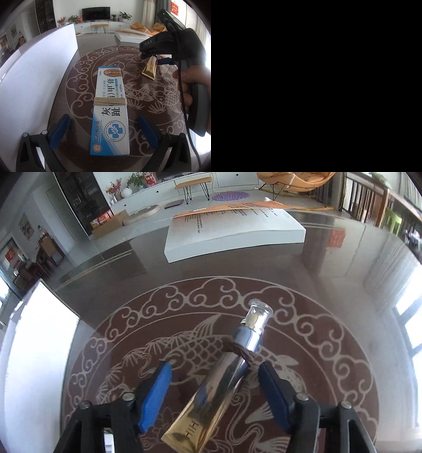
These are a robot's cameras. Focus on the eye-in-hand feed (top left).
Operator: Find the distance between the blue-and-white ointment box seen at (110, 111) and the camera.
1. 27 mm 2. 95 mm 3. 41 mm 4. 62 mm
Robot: 2
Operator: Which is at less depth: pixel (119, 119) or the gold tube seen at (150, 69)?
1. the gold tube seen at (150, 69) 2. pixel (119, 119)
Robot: 2
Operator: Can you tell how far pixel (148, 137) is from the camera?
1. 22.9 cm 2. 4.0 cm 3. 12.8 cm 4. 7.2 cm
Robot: 4
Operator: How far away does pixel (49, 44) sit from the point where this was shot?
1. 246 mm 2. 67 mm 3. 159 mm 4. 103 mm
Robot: 4
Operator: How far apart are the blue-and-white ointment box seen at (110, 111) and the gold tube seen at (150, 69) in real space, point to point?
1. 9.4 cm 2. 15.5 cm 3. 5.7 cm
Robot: 2
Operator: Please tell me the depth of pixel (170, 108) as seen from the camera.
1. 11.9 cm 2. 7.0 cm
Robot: 1
